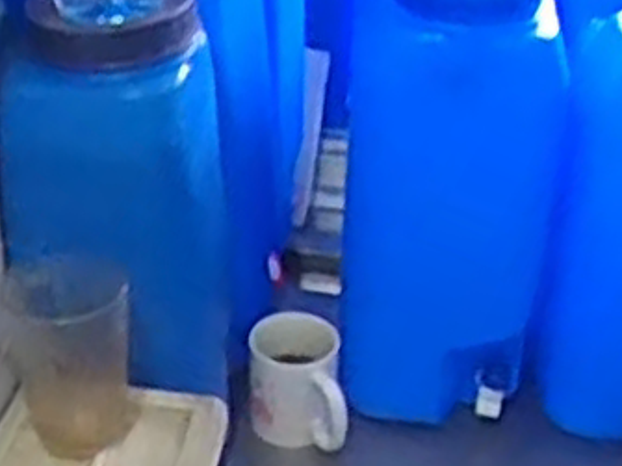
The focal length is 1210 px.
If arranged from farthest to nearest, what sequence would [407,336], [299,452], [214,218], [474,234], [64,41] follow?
1. [407,336]
2. [474,234]
3. [299,452]
4. [214,218]
5. [64,41]

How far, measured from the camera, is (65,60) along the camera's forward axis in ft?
2.822

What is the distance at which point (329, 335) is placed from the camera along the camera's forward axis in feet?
3.761

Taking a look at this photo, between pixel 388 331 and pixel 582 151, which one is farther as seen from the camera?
pixel 388 331

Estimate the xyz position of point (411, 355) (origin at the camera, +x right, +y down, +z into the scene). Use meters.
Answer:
(0.120, 0.146, 1.441)

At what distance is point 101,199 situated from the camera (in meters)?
0.903

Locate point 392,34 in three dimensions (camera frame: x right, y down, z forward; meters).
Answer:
(0.067, -0.163, 1.000)

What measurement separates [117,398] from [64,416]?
45mm

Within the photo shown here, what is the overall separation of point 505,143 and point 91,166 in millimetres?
421

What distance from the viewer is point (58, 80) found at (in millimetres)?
860

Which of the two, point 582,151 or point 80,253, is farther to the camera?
point 582,151

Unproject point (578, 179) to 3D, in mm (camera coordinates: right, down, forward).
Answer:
(264, -53, 1202)

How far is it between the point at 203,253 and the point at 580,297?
0.567 m

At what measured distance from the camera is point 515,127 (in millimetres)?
1108

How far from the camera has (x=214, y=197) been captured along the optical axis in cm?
102.3

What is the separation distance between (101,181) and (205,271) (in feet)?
0.534

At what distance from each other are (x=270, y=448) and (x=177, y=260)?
9.84 inches

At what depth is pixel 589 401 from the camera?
1559mm

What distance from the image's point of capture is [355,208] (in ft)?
4.141

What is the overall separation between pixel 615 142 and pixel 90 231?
1.689ft

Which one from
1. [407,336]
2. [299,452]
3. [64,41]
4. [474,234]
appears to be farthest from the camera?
[407,336]

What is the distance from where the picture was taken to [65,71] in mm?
860

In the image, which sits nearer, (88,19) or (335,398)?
(88,19)
